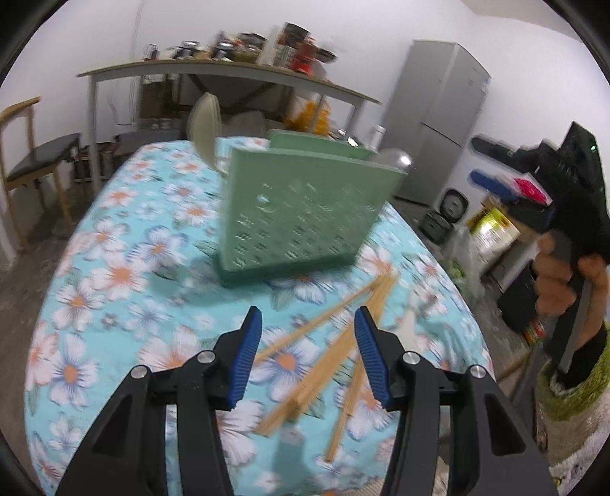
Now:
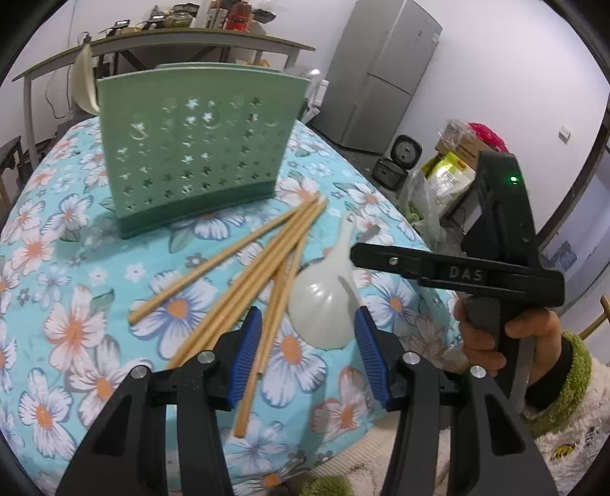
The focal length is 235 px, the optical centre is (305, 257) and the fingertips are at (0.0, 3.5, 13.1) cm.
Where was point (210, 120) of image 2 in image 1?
[323, 201]
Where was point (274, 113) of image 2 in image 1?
[373, 199]
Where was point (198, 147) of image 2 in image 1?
[309, 221]
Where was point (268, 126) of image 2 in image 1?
[366, 209]
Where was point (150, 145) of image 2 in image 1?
[270, 215]
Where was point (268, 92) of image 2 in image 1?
[372, 182]
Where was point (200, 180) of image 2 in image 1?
[303, 248]
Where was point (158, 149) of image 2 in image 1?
[276, 219]
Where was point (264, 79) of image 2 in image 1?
[372, 171]
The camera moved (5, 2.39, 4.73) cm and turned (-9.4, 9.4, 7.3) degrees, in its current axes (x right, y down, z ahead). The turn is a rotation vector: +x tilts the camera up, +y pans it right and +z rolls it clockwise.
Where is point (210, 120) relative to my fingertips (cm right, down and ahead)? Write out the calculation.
Match in image 1: (323, 201)
Lens distortion: too large to triangulate
Depth ≈ 15.1 cm
Right of the camera ≈ -7.5 cm
Down from the camera ≈ -10.8 cm
From the fingertips = (right, down, depth) - fingertips = (-7.5, -10.8, 15.1) - (0.0, 3.5, 13.1) = (-7.5, -14.3, 2.0) cm
Between the fingers? no
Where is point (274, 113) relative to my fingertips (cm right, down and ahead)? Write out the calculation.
Match in image 1: (373, 199)
Lens distortion: too large to triangulate
Depth ≈ 18.4 cm
Right of the camera ≈ -2.8 cm
Down from the camera ≈ -13.1 cm
From the fingertips = (right, down, depth) - fingertips = (-2.8, -13.1, 18.4) - (0.0, 3.5, 13.1) = (-2.8, -16.6, 5.3) cm
Between the fingers? no
